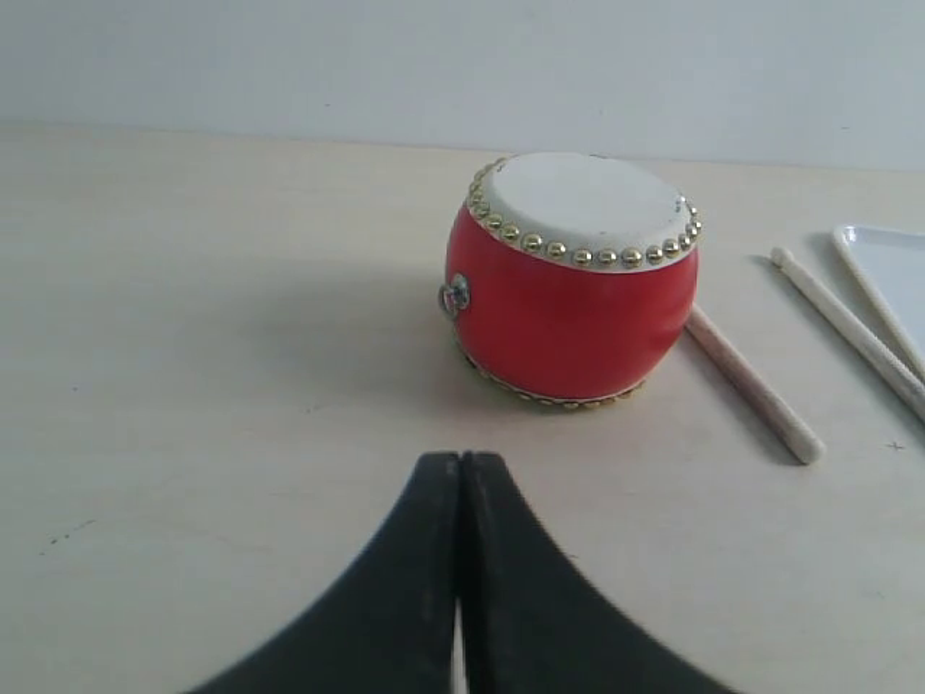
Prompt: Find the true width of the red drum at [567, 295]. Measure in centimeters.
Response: About 13.5 centimeters.

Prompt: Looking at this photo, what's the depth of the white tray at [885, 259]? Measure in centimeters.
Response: About 59.1 centimeters.

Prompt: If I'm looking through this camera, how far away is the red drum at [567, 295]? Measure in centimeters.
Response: About 34.4 centimeters.

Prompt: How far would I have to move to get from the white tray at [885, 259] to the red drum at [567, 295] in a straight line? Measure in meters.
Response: About 0.388 meters.

